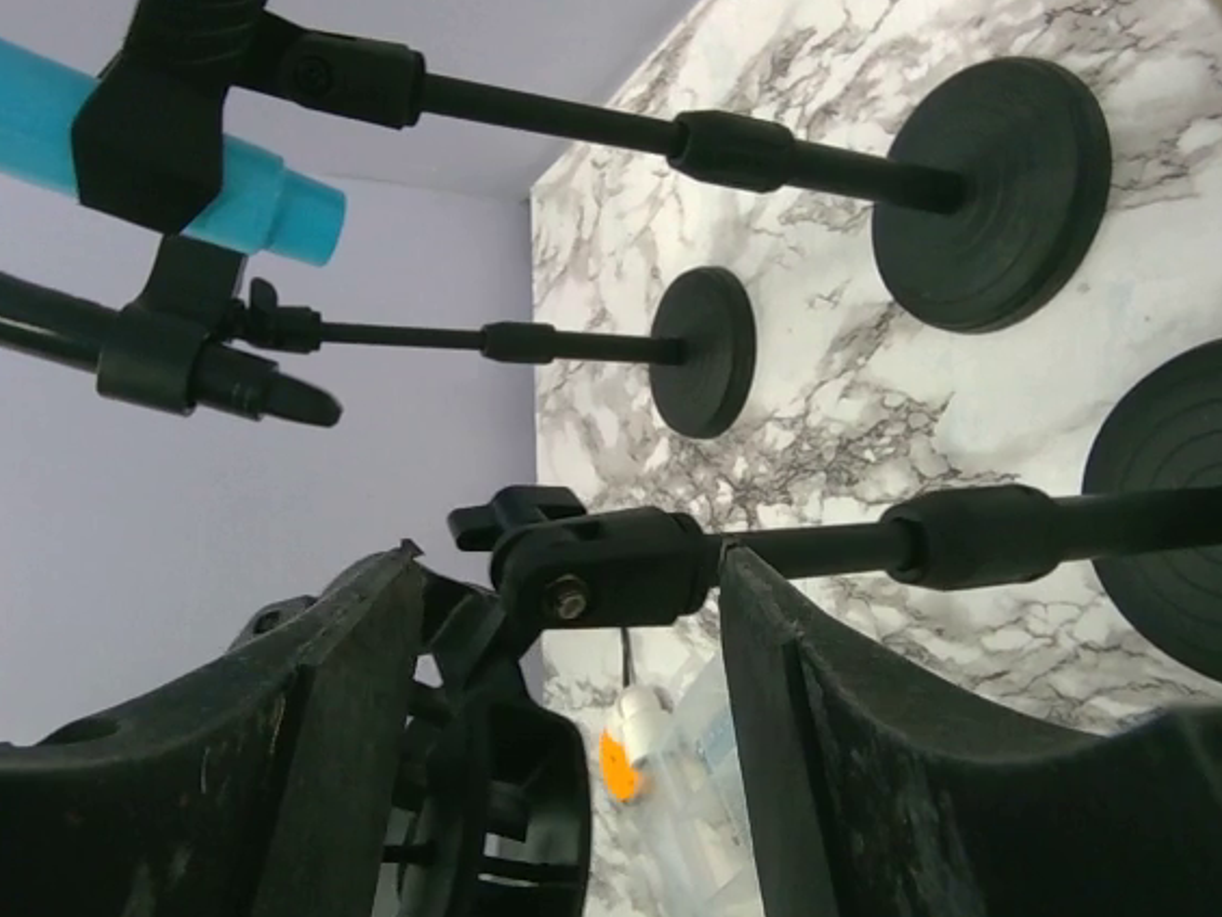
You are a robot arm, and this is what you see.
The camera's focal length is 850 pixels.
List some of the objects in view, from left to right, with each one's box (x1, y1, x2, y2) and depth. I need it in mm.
- black microphone stand: [218, 268, 757, 439]; 530 mm
- orange plastic object: [599, 731, 645, 802]; 621 mm

